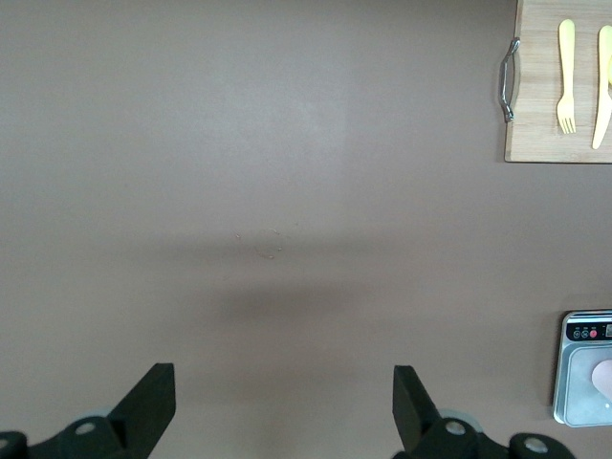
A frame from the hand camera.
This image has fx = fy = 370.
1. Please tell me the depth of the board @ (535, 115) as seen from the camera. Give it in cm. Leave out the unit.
55.7
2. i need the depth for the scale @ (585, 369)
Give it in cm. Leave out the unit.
61.0
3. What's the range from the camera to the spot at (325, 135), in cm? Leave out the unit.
54.4
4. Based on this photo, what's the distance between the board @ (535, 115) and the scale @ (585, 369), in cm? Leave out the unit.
42.5
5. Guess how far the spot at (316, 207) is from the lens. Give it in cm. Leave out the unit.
56.1
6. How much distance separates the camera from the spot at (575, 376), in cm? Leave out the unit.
61.0
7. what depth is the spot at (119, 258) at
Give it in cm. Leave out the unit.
54.9
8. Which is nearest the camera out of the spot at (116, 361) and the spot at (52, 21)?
spot at (52, 21)
